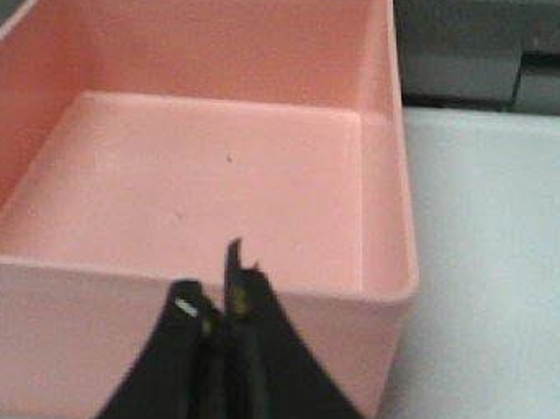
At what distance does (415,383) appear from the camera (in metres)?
0.41

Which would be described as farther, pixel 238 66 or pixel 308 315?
pixel 238 66

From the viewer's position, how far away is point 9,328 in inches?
12.90

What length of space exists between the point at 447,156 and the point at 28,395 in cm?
32.9

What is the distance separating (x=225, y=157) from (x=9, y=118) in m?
0.15

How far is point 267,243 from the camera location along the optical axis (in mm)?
478

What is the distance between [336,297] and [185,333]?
0.20 metres

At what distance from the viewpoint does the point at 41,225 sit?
1.562 ft

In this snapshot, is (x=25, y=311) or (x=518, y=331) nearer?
(x=25, y=311)

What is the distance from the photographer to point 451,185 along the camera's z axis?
54.1 cm

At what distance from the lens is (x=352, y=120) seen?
0.59 m

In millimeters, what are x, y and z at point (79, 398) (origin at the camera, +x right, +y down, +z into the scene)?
(-87, 81, 355)

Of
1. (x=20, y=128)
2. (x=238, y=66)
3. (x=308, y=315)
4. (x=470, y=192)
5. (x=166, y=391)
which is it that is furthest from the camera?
(x=238, y=66)

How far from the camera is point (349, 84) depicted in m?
0.59

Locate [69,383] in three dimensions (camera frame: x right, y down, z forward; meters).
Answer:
(-0.090, 0.074, 0.349)

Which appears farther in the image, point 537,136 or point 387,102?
point 537,136

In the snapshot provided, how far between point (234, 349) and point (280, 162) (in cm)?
45.2

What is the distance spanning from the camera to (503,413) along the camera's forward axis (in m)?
0.40

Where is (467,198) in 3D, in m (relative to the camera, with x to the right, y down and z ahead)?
(0.119, -0.008, 0.530)

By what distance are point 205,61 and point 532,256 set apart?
25.9cm

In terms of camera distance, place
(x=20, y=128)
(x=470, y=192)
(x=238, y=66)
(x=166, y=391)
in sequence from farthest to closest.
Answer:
(x=238, y=66), (x=470, y=192), (x=20, y=128), (x=166, y=391)

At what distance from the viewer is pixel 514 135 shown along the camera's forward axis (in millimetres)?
594

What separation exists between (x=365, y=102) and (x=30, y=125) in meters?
0.23
